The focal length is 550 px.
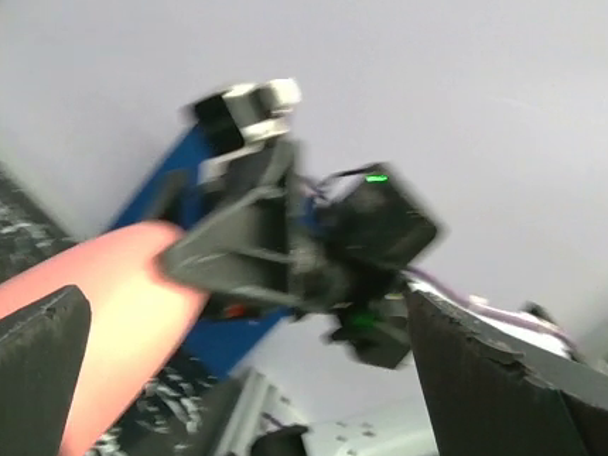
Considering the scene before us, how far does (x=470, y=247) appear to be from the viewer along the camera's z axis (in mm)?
817

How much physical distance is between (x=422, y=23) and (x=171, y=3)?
1.154 ft

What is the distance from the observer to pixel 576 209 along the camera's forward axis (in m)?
0.788

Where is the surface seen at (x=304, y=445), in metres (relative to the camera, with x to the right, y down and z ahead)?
(0.000, 0.228, 0.576)

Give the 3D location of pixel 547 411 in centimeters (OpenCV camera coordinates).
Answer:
(3.6, 2.7, 8.3)

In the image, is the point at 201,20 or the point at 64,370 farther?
the point at 201,20

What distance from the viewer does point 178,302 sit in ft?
0.805

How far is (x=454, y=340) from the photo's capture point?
119 mm

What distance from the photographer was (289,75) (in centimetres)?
78.6

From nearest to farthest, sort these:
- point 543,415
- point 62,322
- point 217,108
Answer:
point 543,415 < point 62,322 < point 217,108

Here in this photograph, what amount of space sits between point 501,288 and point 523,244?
7.2 centimetres

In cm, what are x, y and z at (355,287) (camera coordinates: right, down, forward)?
(3.7, 4.4, 41.3)

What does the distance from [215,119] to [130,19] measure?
52.5 centimetres

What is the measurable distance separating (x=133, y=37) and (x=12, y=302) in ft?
2.262

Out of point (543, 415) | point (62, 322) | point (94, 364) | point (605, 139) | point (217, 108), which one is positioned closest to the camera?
point (543, 415)

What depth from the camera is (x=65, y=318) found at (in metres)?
0.125

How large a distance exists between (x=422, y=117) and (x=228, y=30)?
0.984ft

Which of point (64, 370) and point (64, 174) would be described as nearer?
point (64, 370)

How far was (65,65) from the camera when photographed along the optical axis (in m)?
0.820

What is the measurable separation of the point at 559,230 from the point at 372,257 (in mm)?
516

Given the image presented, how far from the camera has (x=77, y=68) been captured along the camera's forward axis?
81.9 cm

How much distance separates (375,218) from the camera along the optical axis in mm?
372

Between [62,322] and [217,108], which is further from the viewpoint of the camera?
[217,108]
